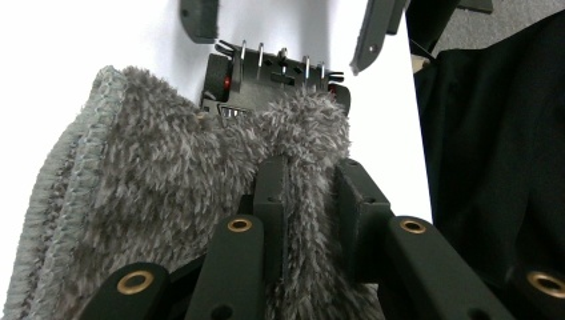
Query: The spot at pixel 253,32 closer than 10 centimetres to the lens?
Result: No
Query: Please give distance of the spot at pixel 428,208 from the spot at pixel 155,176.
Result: The estimated distance from the spot at pixel 155,176 to the spot at pixel 428,208 is 14.2 centimetres.
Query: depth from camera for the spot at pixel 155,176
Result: In camera coordinates, the spot at pixel 155,176 has a depth of 8.9 centimetres.
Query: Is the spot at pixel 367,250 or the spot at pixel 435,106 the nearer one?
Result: Of the spot at pixel 367,250 and the spot at pixel 435,106, the shallower in depth is the spot at pixel 367,250.
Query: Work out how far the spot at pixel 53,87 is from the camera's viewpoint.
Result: By my estimate, the spot at pixel 53,87 is 15.1 centimetres from the camera.
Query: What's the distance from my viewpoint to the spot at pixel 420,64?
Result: The spot at pixel 420,64 appears at a camera distance of 33.2 centimetres.
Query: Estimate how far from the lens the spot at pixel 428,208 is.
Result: The distance from the camera to the spot at pixel 428,208 is 16.1 centimetres.
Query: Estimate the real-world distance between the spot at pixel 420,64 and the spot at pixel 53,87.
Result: The spot at pixel 420,64 and the spot at pixel 53,87 are 34.0 centimetres apart.
